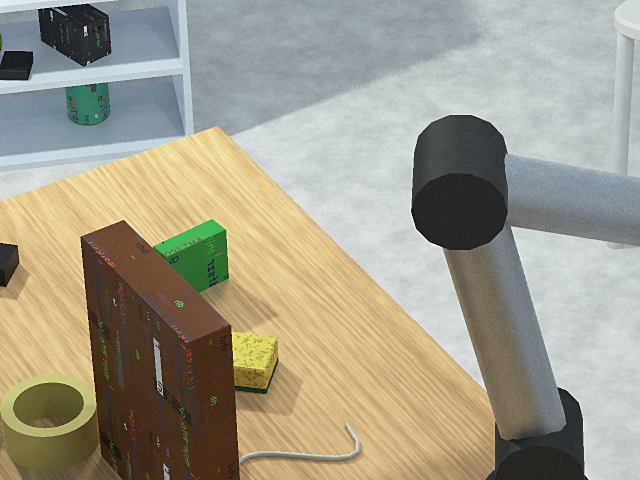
<question>What's the range from the camera to the box at (157,365)? (Unit: meters) Leave out the unit.</question>
<answer>2.6</answer>
<question>depth of pixel (532,419)
(Unit: meters) Leave out the unit.</question>
<answer>2.7</answer>
<question>Okay, pixel (595,161) versus pixel (97,272): which one's closer to the camera?</question>
<answer>pixel (97,272)</answer>
<question>Tell me the distance from the viewpoint to pixel (423,148). (Unit: meters) Leave out the unit.</question>
<answer>2.5</answer>
<question>what is distance of pixel (181,407) to the camera
(Unit: meters) Leave out the unit.</question>
<answer>2.6</answer>
<question>Can you tell how far pixel (55,453) is from the camera? (Unit: meters) Leave out the unit.</question>
<answer>2.8</answer>
<question>How far does pixel (486,195) lie from the point of view of this shot? (Unit: meters) Leave out the unit.</question>
<answer>2.5</answer>
